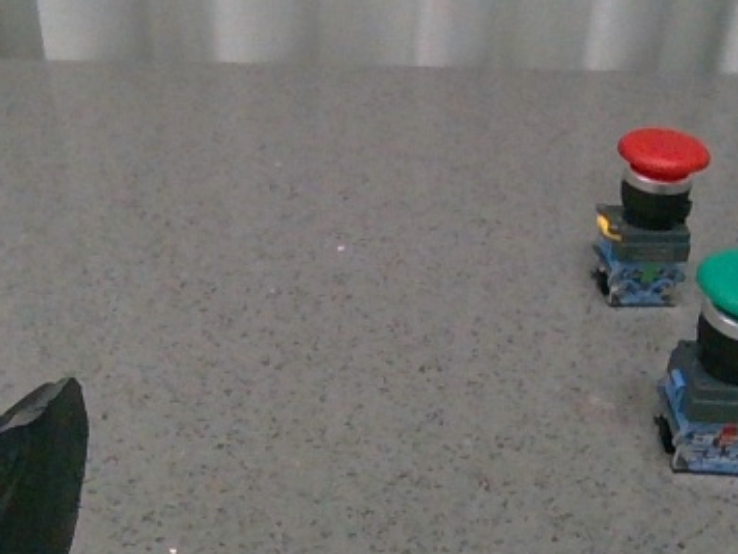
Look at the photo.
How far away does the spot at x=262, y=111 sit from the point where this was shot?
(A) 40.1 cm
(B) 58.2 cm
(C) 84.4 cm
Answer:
B
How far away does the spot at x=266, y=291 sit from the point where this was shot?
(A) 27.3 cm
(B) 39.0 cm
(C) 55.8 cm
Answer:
B
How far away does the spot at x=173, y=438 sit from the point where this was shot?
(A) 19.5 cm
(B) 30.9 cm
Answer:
B
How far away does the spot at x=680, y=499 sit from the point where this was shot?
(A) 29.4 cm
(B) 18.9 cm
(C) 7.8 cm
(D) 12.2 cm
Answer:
A
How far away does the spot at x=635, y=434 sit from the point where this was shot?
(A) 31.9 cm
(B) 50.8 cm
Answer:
A
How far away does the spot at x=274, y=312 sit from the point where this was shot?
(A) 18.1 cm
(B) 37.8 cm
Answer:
B
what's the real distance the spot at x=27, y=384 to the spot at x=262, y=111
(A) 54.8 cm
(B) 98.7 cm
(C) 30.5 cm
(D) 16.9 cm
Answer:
C
